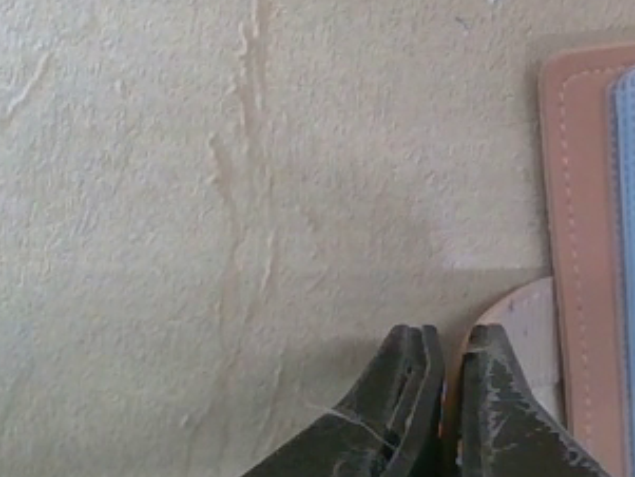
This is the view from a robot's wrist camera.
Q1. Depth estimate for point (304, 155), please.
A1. about 15.8 centimeters

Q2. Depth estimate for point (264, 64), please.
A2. about 15.5 centimeters

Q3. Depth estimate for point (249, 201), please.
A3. about 15.9 centimeters

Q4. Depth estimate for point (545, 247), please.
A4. about 16.6 centimeters

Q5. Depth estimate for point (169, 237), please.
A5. about 15.9 centimeters

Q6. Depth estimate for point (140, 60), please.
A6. about 15.3 centimeters

